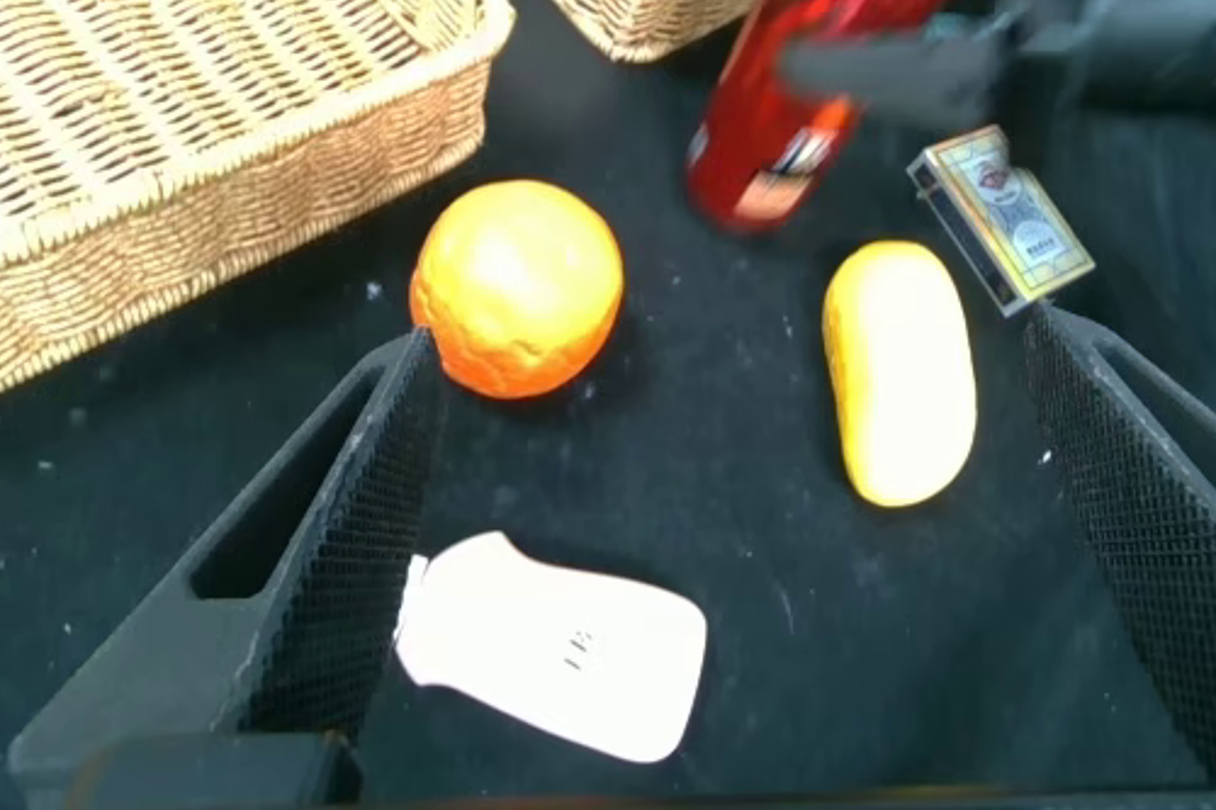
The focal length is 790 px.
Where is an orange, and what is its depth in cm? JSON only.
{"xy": [519, 276], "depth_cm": 24.9}
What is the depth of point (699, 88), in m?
0.400
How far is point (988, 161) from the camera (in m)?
0.429
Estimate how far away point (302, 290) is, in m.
0.291
